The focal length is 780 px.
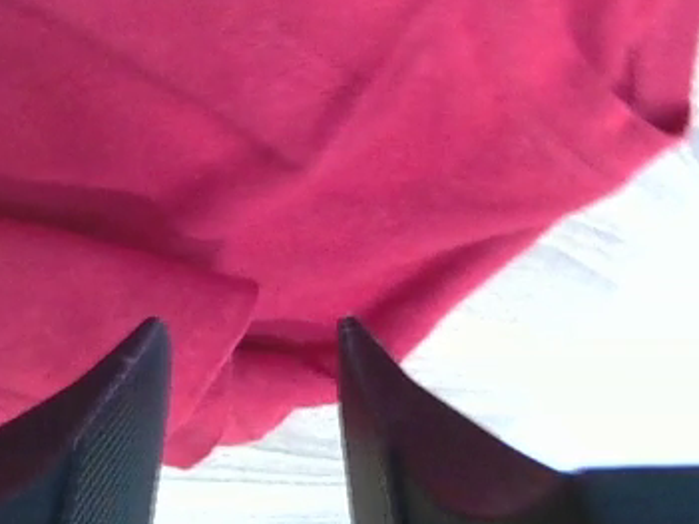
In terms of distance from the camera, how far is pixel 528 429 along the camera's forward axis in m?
0.35

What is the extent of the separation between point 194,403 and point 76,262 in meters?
0.05

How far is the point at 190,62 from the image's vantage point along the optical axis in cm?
16.5

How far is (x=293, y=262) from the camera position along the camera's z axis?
218mm

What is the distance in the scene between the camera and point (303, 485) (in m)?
0.29

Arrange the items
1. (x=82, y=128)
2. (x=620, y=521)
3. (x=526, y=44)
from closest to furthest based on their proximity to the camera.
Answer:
1. (x=620, y=521)
2. (x=82, y=128)
3. (x=526, y=44)

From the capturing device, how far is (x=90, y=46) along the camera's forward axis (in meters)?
0.15

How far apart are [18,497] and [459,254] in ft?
0.63

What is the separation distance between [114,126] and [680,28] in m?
0.17

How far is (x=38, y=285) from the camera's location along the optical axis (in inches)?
6.86

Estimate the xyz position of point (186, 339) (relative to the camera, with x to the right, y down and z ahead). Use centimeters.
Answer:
(-4.1, 1.9, 19.2)

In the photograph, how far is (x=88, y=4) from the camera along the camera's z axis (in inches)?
5.77

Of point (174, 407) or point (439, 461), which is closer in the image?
point (439, 461)

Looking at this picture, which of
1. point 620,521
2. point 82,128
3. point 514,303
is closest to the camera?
point 620,521

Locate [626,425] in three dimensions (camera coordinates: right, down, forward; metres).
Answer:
(0.136, 0.080, 0.402)

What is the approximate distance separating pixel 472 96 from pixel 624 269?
0.13 metres

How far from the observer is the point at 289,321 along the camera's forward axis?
0.23 m

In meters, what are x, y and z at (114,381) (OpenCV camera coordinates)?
(-0.033, 0.017, 0.108)

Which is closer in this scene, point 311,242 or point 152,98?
point 152,98

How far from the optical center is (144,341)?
0.13 m

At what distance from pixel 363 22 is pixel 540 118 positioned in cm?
7.2

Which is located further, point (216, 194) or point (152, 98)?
point (216, 194)

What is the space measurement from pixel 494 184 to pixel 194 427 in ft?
0.36
